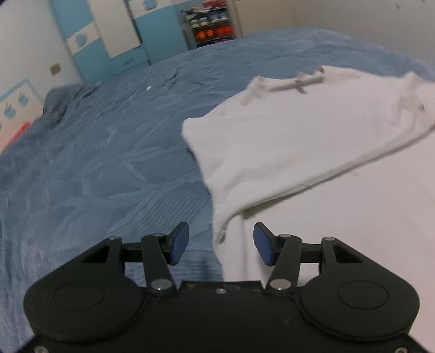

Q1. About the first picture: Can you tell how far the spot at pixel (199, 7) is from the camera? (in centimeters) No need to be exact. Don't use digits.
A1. One hundred ninety-six centimetres

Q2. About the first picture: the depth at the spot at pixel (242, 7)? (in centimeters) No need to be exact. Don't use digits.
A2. Two hundred thirteen centimetres

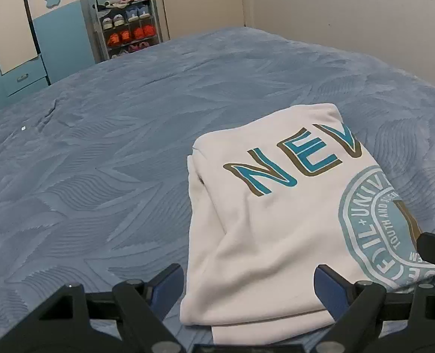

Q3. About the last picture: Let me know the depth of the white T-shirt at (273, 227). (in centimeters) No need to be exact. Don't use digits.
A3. Thirty-four centimetres

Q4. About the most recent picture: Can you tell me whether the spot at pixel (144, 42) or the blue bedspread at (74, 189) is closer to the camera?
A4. The blue bedspread at (74, 189)

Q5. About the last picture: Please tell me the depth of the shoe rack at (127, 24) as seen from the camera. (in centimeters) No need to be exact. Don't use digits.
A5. Two hundred seventy centimetres

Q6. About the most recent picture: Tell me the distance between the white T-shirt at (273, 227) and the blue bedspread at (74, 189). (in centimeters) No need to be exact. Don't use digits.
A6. Forty centimetres

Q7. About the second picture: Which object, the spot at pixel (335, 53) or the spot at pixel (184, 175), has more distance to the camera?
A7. The spot at pixel (335, 53)

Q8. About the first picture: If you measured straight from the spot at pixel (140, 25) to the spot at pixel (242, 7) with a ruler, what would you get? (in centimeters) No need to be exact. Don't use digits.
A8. One hundred fifty-six centimetres

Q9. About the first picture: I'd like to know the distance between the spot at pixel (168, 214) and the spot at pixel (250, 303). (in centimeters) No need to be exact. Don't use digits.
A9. Twenty-three centimetres

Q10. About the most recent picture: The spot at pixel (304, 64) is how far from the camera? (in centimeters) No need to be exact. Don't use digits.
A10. Seventy-nine centimetres

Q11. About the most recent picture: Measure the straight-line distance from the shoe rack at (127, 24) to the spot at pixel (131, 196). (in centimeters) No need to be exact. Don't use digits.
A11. Two hundred ninety-six centimetres

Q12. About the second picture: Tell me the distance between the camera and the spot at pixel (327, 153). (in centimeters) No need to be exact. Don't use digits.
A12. Forty-four centimetres

